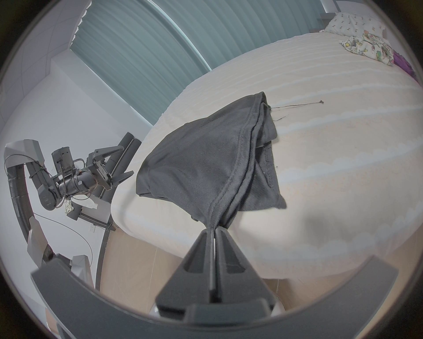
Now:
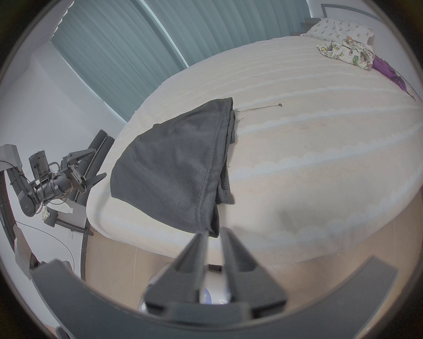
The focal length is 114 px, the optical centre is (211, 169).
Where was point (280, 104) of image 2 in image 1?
[321, 102]
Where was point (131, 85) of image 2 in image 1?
[156, 90]
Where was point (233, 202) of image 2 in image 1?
[285, 207]
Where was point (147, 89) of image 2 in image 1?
[172, 93]
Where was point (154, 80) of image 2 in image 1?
[178, 85]
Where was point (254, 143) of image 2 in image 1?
[302, 142]
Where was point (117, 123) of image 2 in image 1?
[143, 127]
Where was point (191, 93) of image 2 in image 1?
[220, 93]
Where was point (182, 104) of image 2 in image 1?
[213, 104]
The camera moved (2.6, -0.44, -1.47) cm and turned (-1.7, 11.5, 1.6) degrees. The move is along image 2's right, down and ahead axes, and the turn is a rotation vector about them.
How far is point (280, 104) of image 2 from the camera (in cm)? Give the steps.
Match in image 1: (321, 102)
Lens distortion: too large to triangulate
Depth ≈ 16.2 cm
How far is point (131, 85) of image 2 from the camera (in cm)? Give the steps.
Match in image 1: (156, 90)
Lens distortion: too large to triangulate
Depth ≈ 127.3 cm
